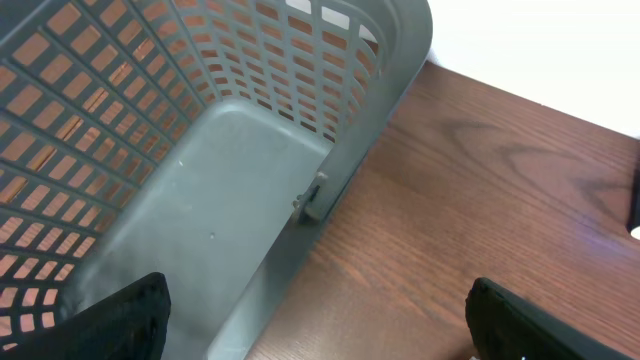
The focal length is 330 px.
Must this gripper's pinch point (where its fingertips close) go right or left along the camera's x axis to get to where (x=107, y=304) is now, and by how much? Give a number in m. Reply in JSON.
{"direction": "left", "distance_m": 0.048}

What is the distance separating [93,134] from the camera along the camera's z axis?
0.333 meters

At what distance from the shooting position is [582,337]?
0.064 m

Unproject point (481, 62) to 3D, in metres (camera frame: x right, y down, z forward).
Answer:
(0.234, -0.174, 0.476)

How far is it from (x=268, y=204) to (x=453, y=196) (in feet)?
0.822

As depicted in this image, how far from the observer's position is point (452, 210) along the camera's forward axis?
1.429 ft

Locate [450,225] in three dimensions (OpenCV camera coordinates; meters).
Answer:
(0.169, 0.059, 0.429)

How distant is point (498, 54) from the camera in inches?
17.76

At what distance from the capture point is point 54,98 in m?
0.285

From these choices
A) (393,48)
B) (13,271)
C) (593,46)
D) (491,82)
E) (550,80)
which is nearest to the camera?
(393,48)

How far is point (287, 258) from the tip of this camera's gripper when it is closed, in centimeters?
6.2

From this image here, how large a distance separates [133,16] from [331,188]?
0.293 m

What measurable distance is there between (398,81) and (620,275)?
0.425 metres

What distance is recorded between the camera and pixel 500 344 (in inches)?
3.28

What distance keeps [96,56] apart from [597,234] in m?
0.605

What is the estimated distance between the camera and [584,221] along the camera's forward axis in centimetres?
42.0

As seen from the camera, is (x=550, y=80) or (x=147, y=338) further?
(x=550, y=80)

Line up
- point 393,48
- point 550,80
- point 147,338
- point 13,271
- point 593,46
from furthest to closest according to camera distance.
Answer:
point 550,80
point 593,46
point 13,271
point 393,48
point 147,338

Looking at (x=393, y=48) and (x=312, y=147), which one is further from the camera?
(x=312, y=147)

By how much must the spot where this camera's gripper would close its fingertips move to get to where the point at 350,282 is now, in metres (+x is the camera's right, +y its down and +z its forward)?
(0.036, 0.095, 0.315)

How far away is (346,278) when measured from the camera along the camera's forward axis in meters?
0.412

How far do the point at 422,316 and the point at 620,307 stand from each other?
23.4 centimetres

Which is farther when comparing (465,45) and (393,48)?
(465,45)

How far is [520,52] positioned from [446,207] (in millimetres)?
230

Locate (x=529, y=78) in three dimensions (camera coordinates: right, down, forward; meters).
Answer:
(0.295, -0.146, 0.460)

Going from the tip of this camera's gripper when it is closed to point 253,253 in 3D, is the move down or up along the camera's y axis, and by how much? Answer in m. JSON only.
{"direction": "down", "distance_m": 0.059}

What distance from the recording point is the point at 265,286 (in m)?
0.152
